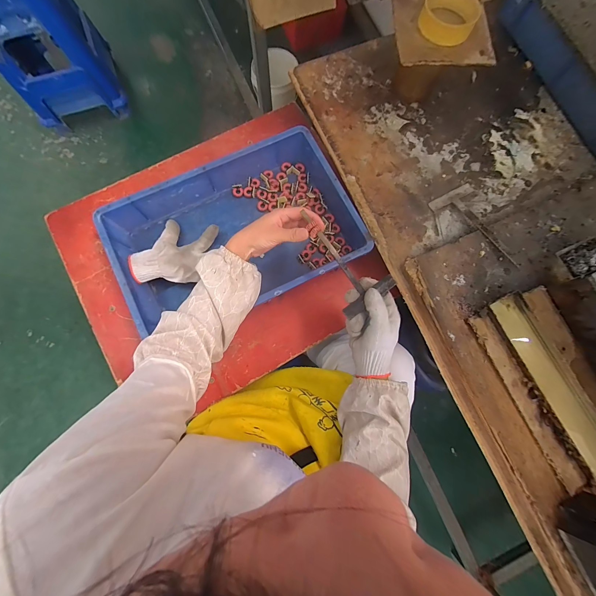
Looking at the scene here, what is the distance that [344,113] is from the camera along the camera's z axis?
536 millimetres

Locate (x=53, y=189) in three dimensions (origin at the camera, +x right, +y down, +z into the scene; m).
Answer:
(-1.183, -0.527, 1.297)

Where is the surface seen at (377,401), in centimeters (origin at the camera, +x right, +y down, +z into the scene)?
(11.0, 14.3, 37.3)

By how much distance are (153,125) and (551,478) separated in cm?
188.6

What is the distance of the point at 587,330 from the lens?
40.6 cm

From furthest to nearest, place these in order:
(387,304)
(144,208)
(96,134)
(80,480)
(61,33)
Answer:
(96,134) > (61,33) > (144,208) > (387,304) > (80,480)

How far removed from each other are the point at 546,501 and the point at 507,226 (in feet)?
1.437

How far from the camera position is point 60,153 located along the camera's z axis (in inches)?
51.85

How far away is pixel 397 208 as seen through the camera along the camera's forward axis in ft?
1.637

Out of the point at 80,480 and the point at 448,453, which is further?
the point at 448,453

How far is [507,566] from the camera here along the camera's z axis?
0.965m

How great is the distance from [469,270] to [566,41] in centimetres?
47.2

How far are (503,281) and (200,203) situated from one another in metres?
0.593

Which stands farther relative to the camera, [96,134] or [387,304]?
[96,134]

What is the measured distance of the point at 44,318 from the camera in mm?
1175

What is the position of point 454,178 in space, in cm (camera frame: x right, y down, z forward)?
(30.0, -22.9, 51.4)

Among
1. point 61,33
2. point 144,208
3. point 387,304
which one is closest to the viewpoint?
point 387,304

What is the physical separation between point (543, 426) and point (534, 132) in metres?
0.556

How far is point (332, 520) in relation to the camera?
0.076 metres

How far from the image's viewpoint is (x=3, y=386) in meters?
1.123

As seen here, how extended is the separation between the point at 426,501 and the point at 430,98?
1.346 metres

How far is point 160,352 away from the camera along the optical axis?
14.10 inches

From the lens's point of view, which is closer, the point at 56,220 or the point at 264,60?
the point at 56,220
